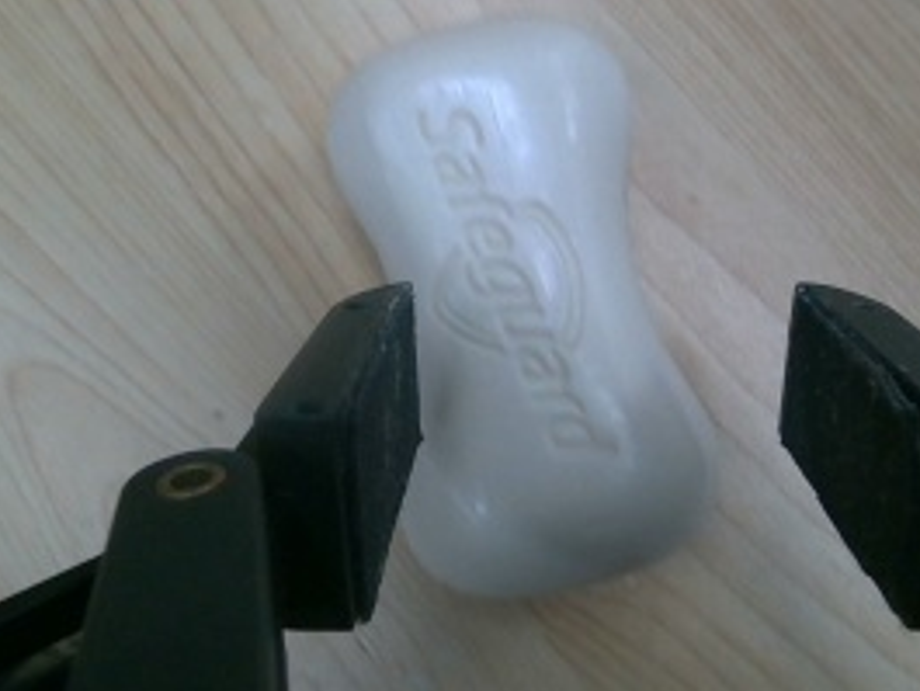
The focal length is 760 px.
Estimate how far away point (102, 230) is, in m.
0.14
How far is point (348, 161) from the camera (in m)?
0.12
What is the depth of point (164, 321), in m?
0.14
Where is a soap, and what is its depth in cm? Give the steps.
Position in the image: (532, 303)
Opposite edges: (465, 27), (579, 585)
Size in the image = √((579 − 465)² + (585 − 27)²) = 570 px
Real size ≈ 8.9 cm
Distance from the camera = focal length × real size / size in the image = 760 × 8.9 / 570 = 11.9 cm
